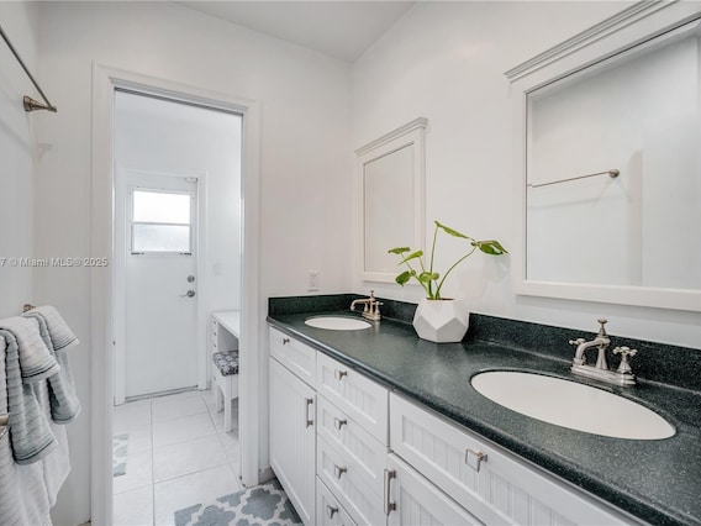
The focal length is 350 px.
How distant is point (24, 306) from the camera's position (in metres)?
1.29

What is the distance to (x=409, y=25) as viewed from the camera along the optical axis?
5.87ft

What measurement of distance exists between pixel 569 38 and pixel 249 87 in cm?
150

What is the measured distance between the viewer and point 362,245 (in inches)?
84.1

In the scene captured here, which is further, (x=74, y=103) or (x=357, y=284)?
(x=357, y=284)

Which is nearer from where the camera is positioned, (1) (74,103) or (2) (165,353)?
(1) (74,103)

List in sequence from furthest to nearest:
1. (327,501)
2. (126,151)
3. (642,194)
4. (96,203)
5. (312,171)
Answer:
(126,151)
(312,171)
(96,203)
(327,501)
(642,194)

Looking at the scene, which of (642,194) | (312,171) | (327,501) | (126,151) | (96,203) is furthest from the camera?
(126,151)

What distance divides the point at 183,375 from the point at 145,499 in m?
1.46

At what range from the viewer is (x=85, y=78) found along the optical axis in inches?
59.9

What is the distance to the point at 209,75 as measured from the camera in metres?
1.80

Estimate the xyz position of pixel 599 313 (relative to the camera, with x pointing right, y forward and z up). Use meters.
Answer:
(0.75, 1.07, -0.15)

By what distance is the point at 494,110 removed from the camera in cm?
136

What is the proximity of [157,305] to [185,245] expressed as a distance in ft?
1.93

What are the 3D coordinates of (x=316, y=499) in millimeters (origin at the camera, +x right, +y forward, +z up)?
(-136, 1384, -943)

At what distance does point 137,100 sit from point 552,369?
3140 millimetres

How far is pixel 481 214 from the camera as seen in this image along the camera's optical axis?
1412 mm

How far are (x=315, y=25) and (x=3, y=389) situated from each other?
2.03m

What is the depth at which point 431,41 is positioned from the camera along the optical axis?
1656 millimetres

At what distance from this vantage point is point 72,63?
150cm

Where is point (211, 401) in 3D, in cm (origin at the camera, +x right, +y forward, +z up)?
(-116, 288, -116)

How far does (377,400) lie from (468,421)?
36 centimetres

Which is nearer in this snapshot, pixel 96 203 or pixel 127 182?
pixel 96 203
